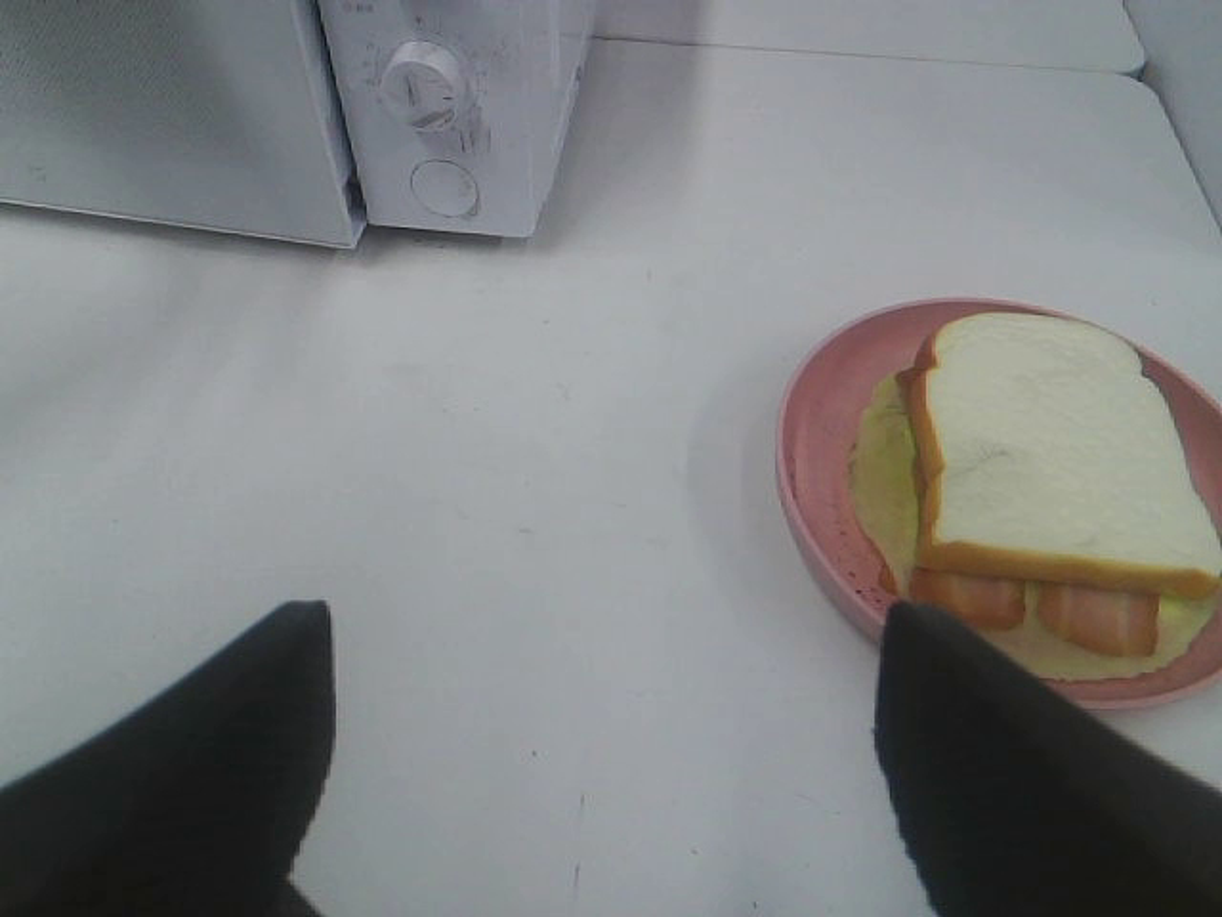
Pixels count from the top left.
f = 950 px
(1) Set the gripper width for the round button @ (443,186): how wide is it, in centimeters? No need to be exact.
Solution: 3
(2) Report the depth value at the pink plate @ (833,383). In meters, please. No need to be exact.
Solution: 0.45
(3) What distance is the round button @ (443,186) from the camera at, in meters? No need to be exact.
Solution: 0.50
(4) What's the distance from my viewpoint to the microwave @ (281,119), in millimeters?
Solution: 483
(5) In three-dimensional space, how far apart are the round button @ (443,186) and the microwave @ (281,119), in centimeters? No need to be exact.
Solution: 8
